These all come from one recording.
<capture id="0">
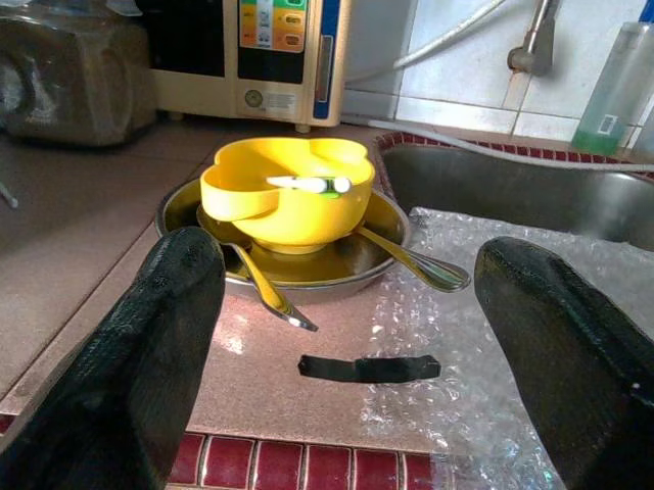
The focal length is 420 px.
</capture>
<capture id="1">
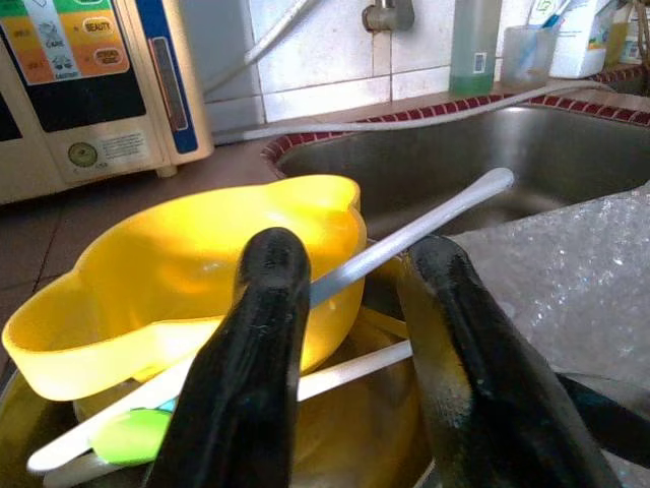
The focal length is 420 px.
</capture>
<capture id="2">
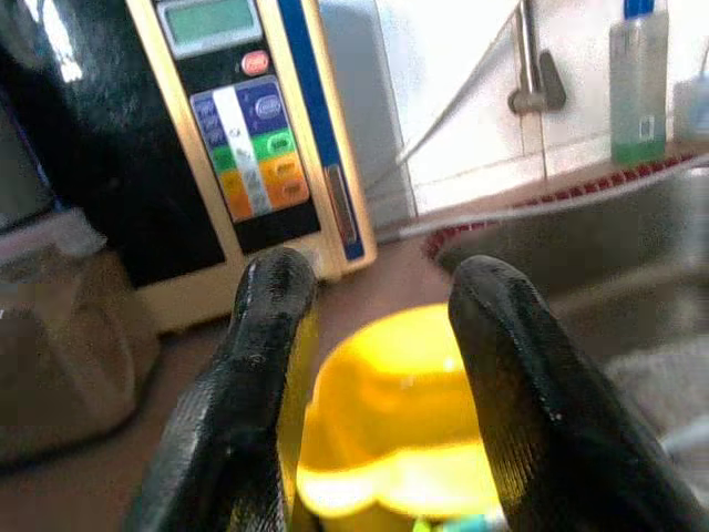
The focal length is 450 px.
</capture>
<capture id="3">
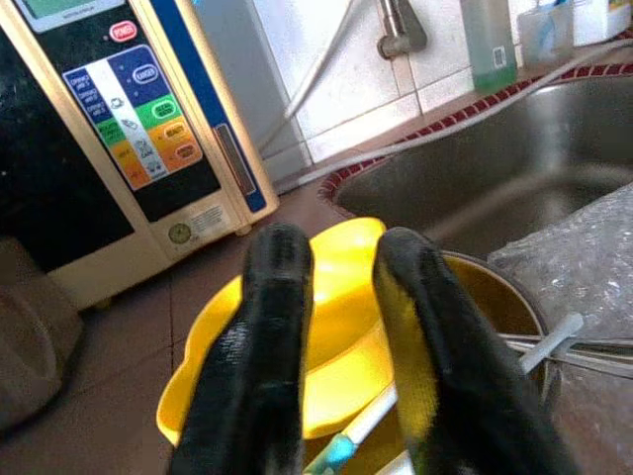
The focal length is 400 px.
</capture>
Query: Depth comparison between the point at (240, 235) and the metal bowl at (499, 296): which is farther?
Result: point at (240, 235)
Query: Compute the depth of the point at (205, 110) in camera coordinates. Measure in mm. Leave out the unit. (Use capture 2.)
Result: 326
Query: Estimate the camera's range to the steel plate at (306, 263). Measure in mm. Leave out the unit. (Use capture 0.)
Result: 260
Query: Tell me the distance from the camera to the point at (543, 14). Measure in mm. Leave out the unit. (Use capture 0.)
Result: 528
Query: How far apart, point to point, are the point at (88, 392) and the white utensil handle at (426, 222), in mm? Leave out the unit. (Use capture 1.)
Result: 105
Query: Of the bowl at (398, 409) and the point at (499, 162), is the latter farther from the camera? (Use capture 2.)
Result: yes
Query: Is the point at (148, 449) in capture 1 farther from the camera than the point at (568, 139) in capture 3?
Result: no
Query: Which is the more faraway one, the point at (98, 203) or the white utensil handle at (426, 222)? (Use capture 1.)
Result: point at (98, 203)
